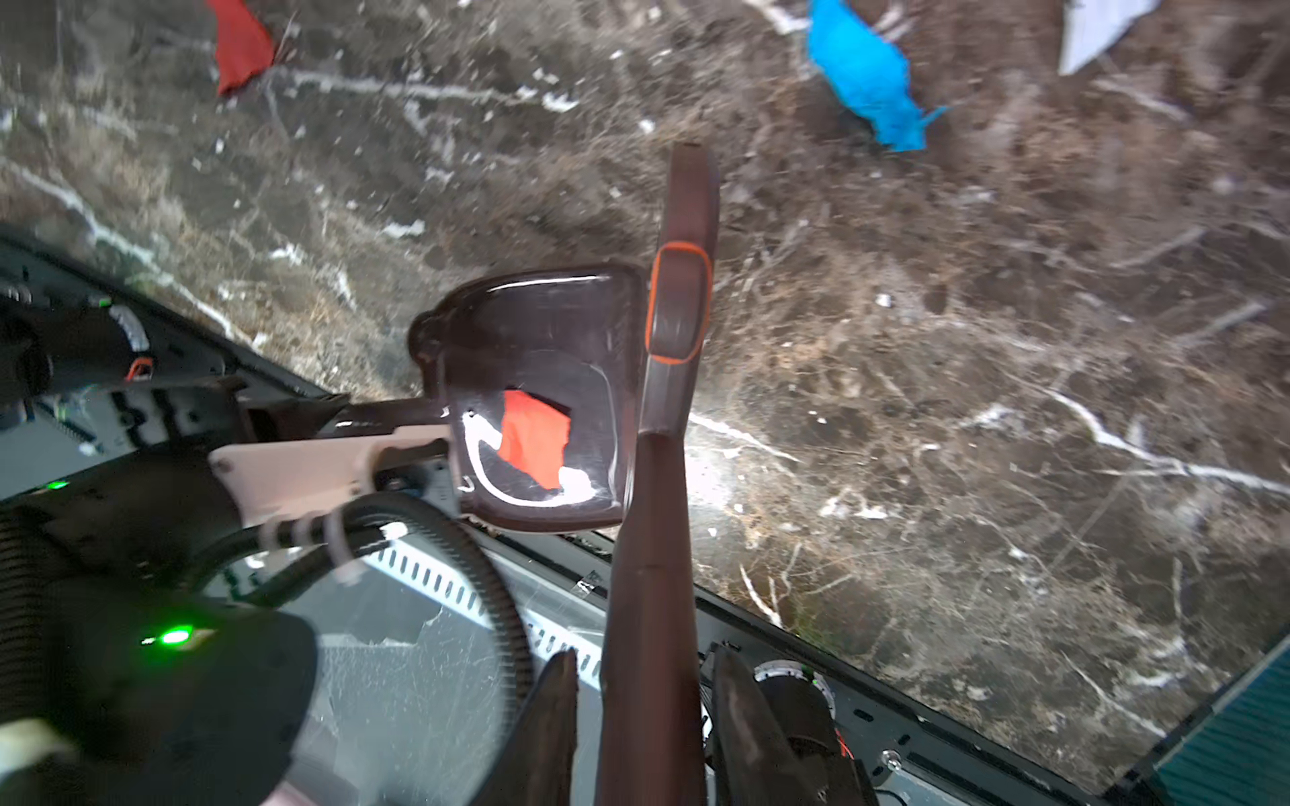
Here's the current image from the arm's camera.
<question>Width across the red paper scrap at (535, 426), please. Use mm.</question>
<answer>~41 millimetres.</answer>
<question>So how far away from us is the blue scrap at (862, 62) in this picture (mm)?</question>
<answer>~245 millimetres.</answer>
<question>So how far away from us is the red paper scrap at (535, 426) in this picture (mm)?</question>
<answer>~285 millimetres.</answer>
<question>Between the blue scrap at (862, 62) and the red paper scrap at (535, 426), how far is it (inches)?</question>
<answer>~10.5 inches.</answer>
